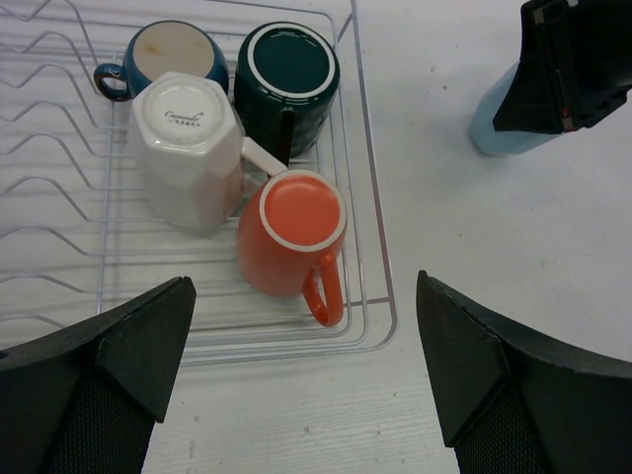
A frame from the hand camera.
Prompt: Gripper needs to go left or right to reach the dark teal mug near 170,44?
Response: left

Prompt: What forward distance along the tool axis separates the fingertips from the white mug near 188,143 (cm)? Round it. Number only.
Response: 12

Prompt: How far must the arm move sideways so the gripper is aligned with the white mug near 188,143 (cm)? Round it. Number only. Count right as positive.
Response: -7

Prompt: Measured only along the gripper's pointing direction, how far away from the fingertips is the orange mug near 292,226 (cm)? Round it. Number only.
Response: 8

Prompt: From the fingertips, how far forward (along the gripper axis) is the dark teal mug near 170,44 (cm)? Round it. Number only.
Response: 24

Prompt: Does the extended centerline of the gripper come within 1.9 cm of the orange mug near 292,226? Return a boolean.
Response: false

